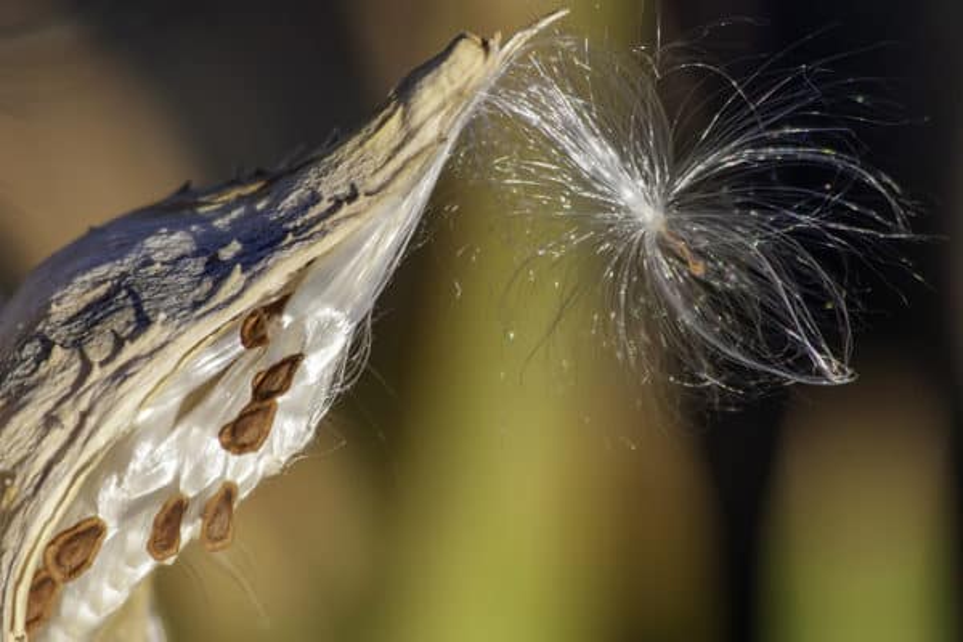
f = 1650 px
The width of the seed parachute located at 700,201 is 1.4 inches.
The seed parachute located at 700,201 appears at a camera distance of 7.1 inches.
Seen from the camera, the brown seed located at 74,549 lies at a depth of 5.5 inches.
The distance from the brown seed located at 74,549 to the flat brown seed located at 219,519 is 0.6 inches.
